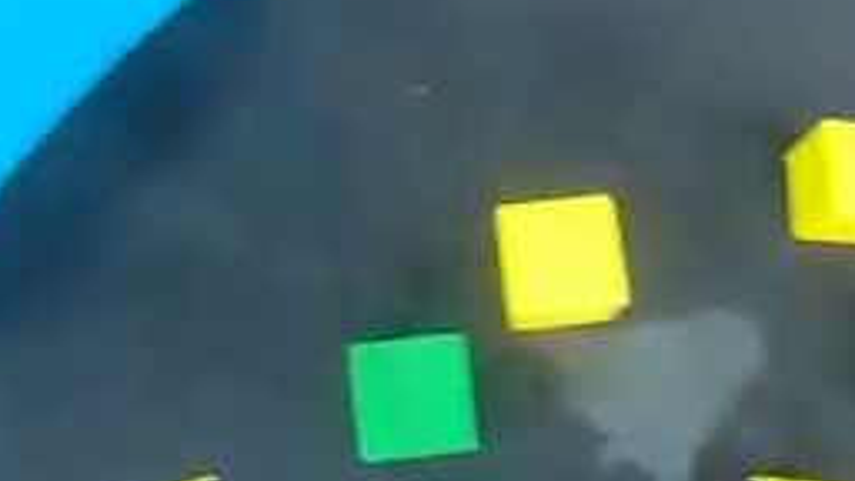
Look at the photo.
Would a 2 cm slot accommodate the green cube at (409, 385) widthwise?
No.
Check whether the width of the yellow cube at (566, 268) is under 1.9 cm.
No.
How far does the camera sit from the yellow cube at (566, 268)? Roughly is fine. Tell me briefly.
The range from the camera to the yellow cube at (566, 268) is 18 cm.
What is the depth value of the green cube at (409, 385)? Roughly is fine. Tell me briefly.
The distance from the camera to the green cube at (409, 385) is 17 cm.
